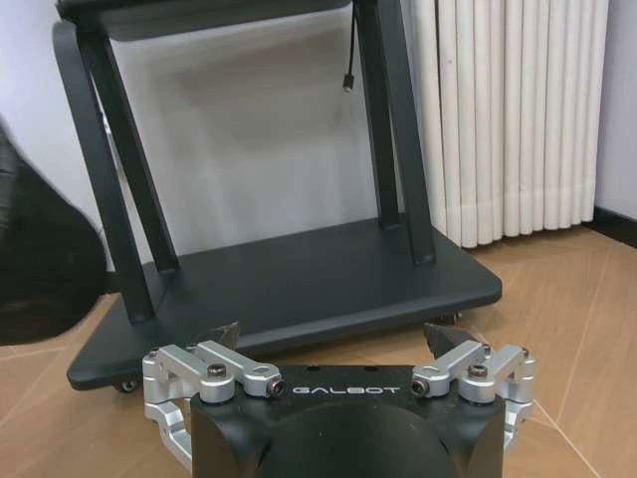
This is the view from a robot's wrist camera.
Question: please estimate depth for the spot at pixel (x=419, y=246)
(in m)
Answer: 0.708 meters

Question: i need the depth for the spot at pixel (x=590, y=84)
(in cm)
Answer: 78.8 centimeters

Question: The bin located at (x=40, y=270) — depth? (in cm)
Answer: 35.8 centimeters

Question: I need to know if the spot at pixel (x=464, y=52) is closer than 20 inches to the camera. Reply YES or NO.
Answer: NO

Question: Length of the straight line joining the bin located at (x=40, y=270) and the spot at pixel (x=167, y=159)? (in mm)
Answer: 614 millimeters

